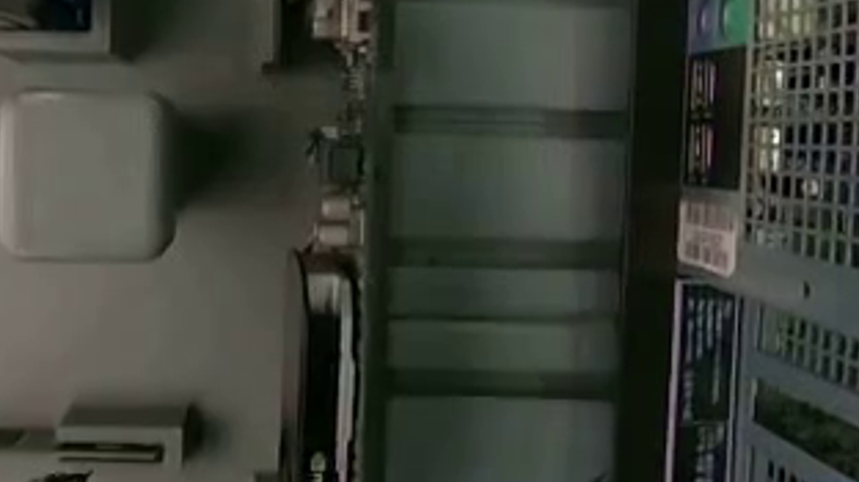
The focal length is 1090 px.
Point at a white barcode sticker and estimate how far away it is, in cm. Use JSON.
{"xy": [706, 224], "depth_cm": 29.3}
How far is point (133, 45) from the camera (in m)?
0.316
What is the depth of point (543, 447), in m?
0.331
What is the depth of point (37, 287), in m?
0.323
